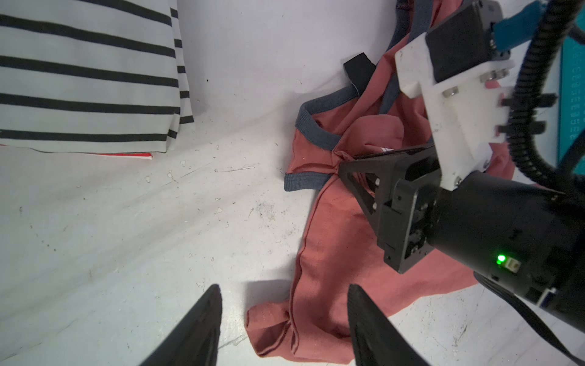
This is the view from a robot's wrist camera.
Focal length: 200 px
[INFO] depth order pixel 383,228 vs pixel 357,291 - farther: Pixel 383,228.
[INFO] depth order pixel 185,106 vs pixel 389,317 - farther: Pixel 389,317.
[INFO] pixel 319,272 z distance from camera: 22.9 cm.
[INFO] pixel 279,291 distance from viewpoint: 22.1 cm.
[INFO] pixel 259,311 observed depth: 21.4 cm.
